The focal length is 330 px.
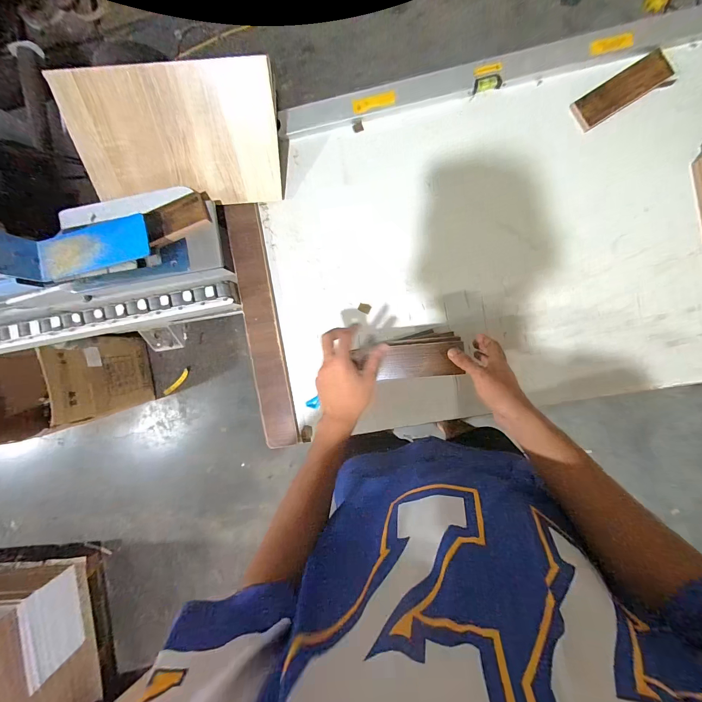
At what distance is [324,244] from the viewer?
2.345 ft

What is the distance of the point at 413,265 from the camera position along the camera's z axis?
697 millimetres

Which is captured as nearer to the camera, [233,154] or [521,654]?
[521,654]

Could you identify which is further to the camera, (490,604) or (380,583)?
(380,583)

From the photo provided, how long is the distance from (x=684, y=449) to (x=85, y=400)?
2.528 metres

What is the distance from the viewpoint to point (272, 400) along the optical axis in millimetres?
709

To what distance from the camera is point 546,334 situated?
0.677m

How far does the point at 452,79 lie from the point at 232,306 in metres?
0.632

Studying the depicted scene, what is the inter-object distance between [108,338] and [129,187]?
3.246 ft

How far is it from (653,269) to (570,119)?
0.335 meters

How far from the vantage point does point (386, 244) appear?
2.312 ft

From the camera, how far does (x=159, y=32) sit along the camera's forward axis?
5.200 ft

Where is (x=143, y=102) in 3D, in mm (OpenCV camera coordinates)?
(-377, -450, 596)

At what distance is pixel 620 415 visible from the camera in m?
1.435

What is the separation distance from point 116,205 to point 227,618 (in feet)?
2.547

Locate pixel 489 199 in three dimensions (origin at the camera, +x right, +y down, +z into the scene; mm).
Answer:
(294, -321, 695)

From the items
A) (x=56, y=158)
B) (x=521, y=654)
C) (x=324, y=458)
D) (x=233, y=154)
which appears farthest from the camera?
(x=56, y=158)

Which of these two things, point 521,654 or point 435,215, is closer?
point 521,654

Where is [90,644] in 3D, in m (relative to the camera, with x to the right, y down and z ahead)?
(-1.220, 1.373, 1.537)

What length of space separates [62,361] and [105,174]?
2.809ft

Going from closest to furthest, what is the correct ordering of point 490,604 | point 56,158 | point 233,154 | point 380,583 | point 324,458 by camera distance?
1. point 490,604
2. point 380,583
3. point 324,458
4. point 233,154
5. point 56,158

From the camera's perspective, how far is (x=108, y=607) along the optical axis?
165.3 cm

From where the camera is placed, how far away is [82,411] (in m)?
1.250
